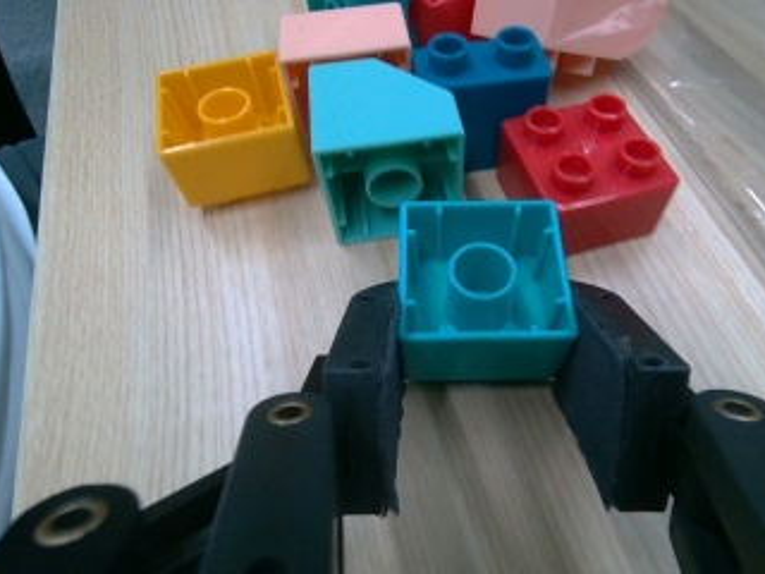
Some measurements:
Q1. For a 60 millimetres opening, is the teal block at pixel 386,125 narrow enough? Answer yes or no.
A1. Yes

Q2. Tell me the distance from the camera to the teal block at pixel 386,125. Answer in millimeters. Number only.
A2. 108

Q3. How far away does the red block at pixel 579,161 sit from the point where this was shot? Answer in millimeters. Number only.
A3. 116

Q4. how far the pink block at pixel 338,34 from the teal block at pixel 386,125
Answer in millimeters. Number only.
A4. 36

